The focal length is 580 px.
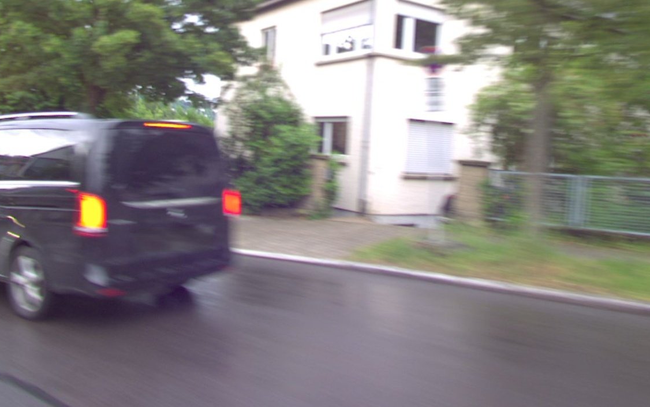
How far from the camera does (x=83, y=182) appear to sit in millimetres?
4757

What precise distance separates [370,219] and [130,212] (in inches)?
402

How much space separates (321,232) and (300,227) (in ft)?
3.98

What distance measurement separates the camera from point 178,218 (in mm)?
5389

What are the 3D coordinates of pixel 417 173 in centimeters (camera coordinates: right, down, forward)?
(246, -79, 1558)

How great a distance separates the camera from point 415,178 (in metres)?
15.4

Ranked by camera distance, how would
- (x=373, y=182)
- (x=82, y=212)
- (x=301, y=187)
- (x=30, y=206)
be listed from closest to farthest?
(x=82, y=212), (x=30, y=206), (x=301, y=187), (x=373, y=182)

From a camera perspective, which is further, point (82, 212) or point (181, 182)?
point (181, 182)

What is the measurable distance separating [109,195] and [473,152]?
43.8 ft

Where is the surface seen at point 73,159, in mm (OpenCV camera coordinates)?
(-2146, -358, 4821)

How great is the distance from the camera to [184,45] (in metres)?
11.2

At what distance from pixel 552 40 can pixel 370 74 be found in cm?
743

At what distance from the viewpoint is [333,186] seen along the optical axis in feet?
45.7

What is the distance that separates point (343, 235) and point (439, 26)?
24.2 feet

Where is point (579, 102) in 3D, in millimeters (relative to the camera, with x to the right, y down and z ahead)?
(5141, -1990, 11686)

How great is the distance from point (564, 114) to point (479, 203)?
242 cm

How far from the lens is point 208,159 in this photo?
5760mm

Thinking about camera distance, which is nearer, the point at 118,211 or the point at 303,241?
the point at 118,211

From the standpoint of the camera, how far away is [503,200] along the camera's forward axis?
445 inches

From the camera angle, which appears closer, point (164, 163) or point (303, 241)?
point (164, 163)

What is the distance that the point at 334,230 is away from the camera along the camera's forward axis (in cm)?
1199

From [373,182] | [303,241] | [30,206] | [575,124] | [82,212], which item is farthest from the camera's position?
[373,182]

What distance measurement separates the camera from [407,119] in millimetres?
15207
